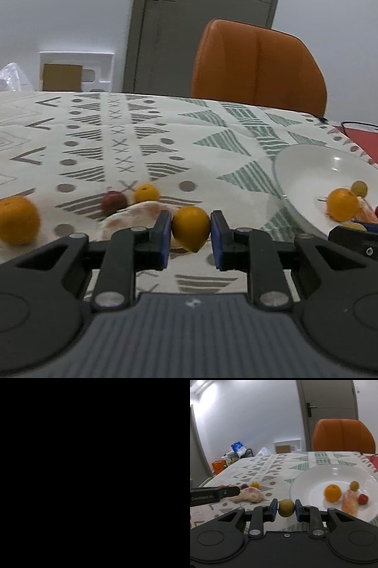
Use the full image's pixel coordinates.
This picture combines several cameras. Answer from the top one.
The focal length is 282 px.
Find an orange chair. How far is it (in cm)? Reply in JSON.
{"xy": [257, 72], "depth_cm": 84.2}
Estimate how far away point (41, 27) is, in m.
1.388
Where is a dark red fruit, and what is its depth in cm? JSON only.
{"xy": [114, 201], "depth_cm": 23.7}
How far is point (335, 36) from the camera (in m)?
1.158
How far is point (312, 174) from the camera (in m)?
0.350
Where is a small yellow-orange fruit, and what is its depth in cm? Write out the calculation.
Position in the image: (147, 193)
Opposite edges: (133, 194), (159, 191)
Span in pixels = sqrt((159 - 133)^2 + (194 - 191)^2) = 26 px
Real span: about 2.4 cm
Distance = focal length * real span / span in pixels = 282 * 2.4 / 26 = 26.0 cm
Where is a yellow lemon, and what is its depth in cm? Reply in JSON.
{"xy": [190, 226], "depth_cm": 13.4}
